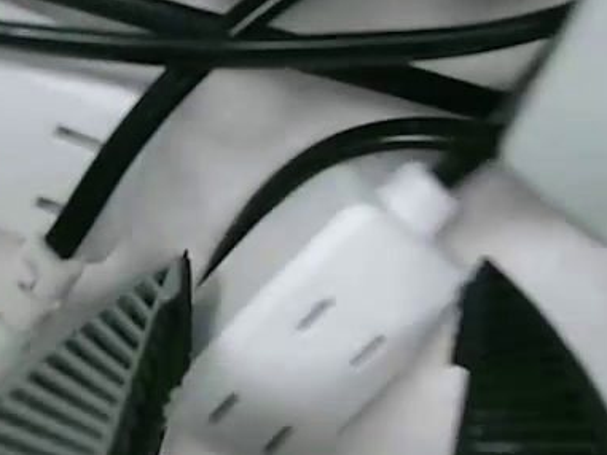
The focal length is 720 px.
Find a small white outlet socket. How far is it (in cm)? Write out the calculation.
Pixel: (306, 346)
Edge pixels: (218, 443), (454, 207)
Apparent span = sqrt((454 - 218)^2 + (443 - 207)^2) = 334 px
Physical span ≈ 5.9 cm
Depth = focal length * physical span / apparent span = 720 * 5.9 / 334 = 12.7 cm
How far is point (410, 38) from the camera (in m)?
0.10
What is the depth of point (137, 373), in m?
0.10
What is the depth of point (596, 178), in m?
0.08
